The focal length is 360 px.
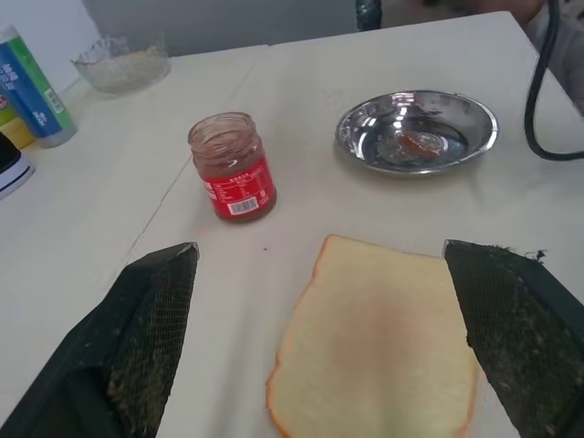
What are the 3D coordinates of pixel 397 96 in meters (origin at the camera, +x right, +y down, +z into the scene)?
(0.110, -0.131, 0.372)

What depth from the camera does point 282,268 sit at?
26.8 centimetres

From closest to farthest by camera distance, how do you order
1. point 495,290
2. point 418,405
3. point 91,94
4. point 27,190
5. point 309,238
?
1. point 495,290
2. point 418,405
3. point 309,238
4. point 27,190
5. point 91,94

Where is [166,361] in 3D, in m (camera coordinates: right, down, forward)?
(-0.025, 0.029, 0.073)

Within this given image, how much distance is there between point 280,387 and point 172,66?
2.150 feet

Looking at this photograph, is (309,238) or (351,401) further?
(309,238)

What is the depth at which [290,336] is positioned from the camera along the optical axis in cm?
21.5

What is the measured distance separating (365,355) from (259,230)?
0.459 feet

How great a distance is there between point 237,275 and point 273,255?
0.031 m

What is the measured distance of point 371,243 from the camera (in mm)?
270

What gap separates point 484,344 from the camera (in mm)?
81

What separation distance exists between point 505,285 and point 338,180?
26.4 centimetres

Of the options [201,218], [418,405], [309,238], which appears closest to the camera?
[418,405]

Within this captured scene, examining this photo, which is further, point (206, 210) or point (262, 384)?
point (206, 210)

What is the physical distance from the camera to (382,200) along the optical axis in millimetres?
302

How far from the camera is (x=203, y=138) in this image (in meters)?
0.277

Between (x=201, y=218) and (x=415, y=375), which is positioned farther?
(x=201, y=218)

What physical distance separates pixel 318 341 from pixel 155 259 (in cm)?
15.3

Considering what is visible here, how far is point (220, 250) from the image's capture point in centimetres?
29.5

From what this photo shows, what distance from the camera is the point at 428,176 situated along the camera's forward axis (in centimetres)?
31.1

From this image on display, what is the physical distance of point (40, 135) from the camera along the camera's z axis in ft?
1.652

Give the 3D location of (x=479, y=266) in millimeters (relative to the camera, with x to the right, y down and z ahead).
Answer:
(44, 11, 83)
